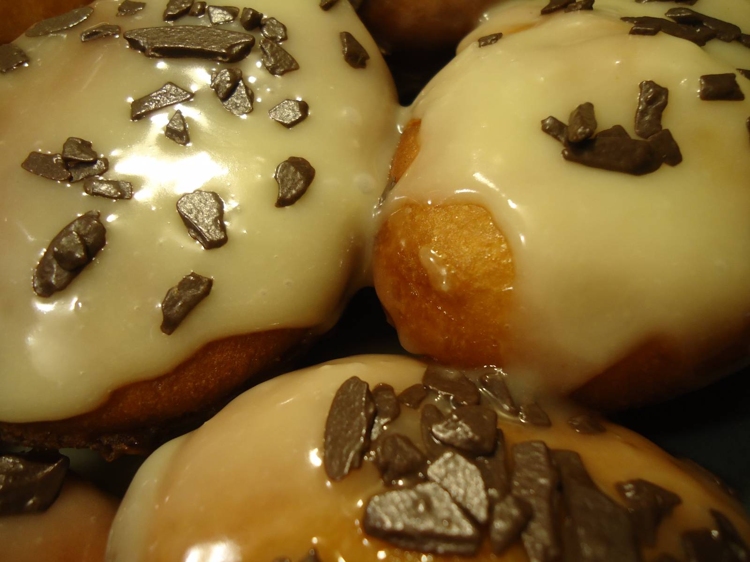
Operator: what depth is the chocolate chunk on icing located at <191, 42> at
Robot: 3.9 inches
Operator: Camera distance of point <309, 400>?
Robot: 3.4 inches
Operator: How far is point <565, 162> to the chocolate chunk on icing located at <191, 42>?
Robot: 1.8 inches
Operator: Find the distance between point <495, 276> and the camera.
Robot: 3.5 inches
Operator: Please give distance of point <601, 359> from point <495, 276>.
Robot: 0.5 inches
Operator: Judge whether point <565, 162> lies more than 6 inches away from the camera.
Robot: nope
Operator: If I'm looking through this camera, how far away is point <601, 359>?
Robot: 3.5 inches
